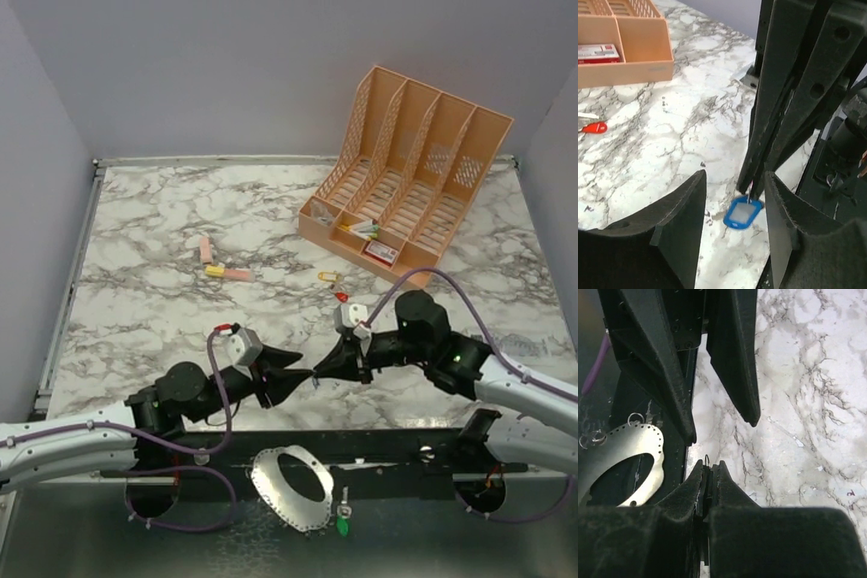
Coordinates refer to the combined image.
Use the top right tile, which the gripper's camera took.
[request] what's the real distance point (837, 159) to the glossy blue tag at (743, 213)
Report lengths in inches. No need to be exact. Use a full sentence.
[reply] The real-world distance between point (837, 159) and the glossy blue tag at (743, 213) is approximately 12 in.
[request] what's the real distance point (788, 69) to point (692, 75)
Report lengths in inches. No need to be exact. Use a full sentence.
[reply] The real-world distance between point (788, 69) and point (692, 75) is approximately 16 in.
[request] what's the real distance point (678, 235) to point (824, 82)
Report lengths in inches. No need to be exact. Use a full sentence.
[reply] The real-world distance between point (678, 235) and point (824, 82) is approximately 4 in.
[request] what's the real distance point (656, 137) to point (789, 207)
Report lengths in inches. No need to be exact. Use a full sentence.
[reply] The real-world distance between point (656, 137) and point (789, 207) is approximately 13 in.
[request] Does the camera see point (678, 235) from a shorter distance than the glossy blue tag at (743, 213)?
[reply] Yes
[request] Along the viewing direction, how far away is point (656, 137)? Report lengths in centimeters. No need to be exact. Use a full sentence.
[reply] Relative to the camera, point (656, 137) sits at a depth of 40 cm.
